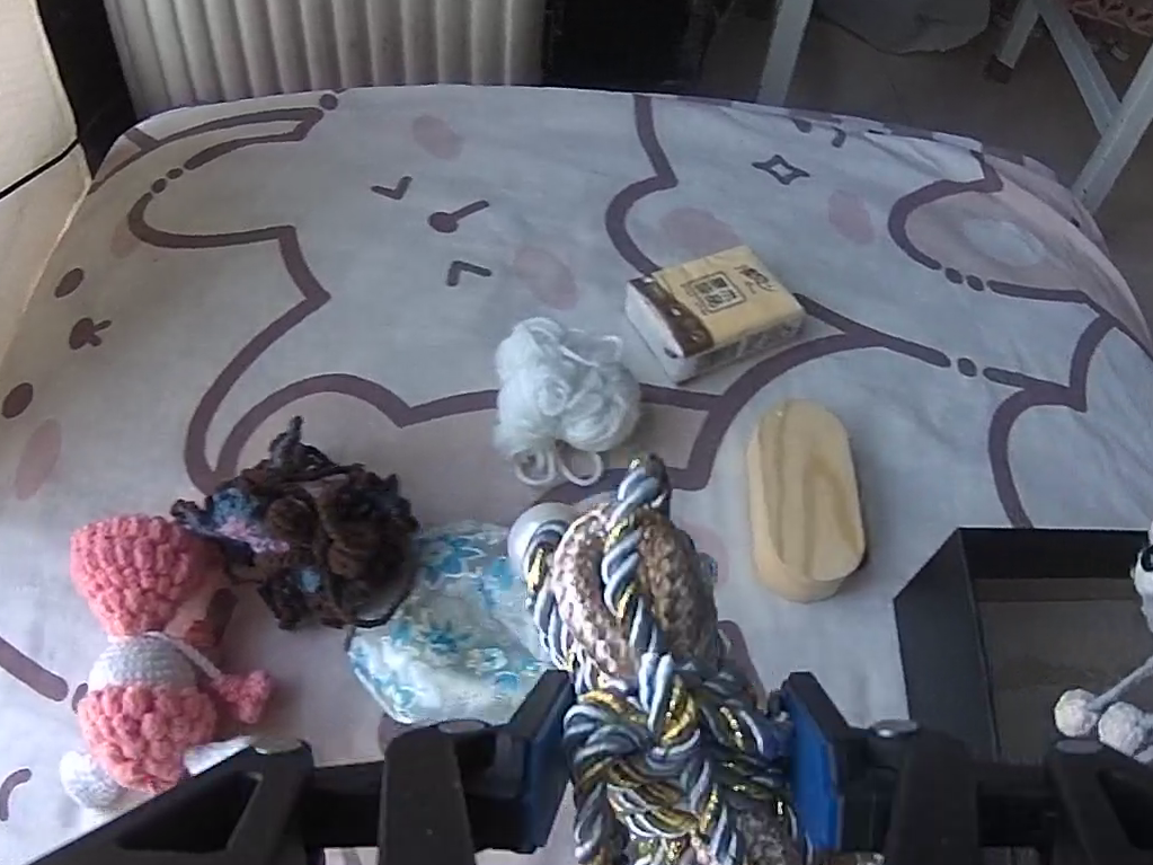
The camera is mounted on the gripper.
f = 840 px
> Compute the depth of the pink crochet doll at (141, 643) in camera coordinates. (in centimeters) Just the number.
27.1
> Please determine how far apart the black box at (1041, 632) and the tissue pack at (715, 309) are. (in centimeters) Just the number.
22.3
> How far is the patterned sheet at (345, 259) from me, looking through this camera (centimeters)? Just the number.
43.2
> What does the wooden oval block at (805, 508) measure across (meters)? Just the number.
0.051
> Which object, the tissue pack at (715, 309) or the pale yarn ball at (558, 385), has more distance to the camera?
tissue pack
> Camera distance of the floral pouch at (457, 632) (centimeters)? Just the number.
30.7
